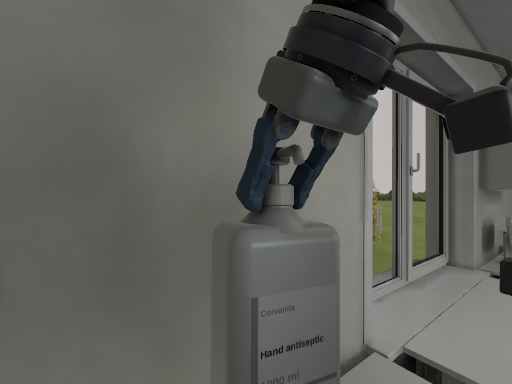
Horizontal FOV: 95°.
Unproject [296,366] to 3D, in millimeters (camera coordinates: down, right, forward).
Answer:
(121, 28, 163)

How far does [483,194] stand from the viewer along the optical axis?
213.9 centimetres

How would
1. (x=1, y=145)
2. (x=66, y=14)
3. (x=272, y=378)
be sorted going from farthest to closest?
(x=66, y=14)
(x=1, y=145)
(x=272, y=378)

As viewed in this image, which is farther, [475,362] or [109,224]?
[475,362]

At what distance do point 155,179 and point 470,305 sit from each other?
5.771ft

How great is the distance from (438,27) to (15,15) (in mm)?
2034

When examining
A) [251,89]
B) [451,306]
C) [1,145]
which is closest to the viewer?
[1,145]

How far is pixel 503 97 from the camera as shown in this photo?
0.097 m

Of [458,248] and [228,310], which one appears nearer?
[228,310]

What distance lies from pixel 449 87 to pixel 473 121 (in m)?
2.483

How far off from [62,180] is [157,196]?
0.173 m

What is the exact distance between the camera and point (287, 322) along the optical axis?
161 millimetres

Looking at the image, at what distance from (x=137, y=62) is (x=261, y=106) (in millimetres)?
331

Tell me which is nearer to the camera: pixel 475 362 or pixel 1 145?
pixel 1 145

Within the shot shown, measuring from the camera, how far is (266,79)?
15.0cm

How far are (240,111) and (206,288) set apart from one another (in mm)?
483

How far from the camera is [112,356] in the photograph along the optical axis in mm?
489

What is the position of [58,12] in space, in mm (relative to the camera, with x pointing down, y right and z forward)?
(-341, -375, 445)

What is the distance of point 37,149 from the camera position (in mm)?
428

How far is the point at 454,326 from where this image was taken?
1099 millimetres

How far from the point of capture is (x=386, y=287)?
1432 mm

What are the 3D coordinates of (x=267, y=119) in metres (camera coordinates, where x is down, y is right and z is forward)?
(-0.047, 0.007, 0.152)

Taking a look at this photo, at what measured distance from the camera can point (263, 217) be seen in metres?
0.178
